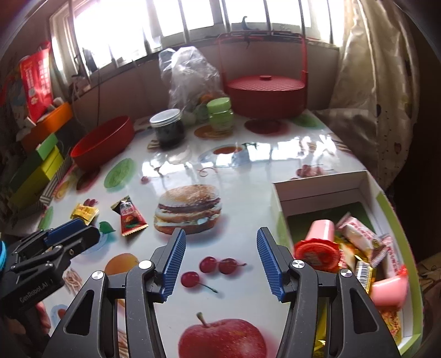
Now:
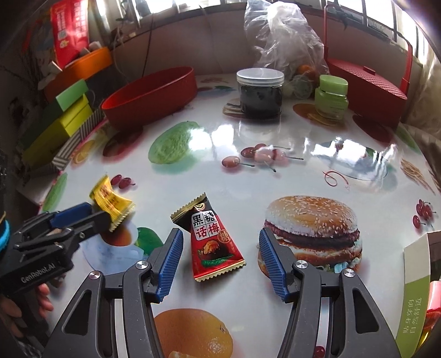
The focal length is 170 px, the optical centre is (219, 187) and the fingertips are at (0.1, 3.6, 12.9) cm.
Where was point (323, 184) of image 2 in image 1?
[197, 177]
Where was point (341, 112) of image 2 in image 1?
[228, 123]
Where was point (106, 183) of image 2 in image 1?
[81, 203]
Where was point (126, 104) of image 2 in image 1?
[88, 151]
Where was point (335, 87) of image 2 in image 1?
[217, 107]
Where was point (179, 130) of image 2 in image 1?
[121, 165]
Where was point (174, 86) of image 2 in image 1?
[118, 133]
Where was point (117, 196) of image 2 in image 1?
[88, 208]
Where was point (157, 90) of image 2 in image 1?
[107, 138]
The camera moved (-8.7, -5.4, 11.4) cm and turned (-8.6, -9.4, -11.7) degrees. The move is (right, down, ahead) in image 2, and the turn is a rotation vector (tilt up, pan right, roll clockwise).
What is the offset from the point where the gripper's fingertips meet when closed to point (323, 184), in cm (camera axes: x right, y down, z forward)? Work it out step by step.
Match in image 1: (197, 177)
Lens distortion: too large to triangulate
Depth by eye ≈ 14.4 cm
Right of the camera ≈ 10.1 cm
Down from the camera ≈ -0.2 cm
From the fingertips = (right, down, depth) - fingertips = (10.1, -0.2, 14.4) - (0.1, 3.6, 12.9) = (10.0, -3.8, 1.5) cm
Would the fingertips close on that exact spot? no
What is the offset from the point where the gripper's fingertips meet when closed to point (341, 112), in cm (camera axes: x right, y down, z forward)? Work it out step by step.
Match in image 1: (228, 123)
Lens distortion: too large to triangulate
Depth by eye ≈ 19.6 cm
Right of the camera ≈ 19.1 cm
Down from the camera ≈ -11.8 cm
From the fingertips = (right, down, depth) - fingertips = (19.1, -11.8, 19.6) - (0.1, 3.6, 12.9) = (19.0, -15.4, 6.7) cm
Would the fingertips close on that exact spot? no
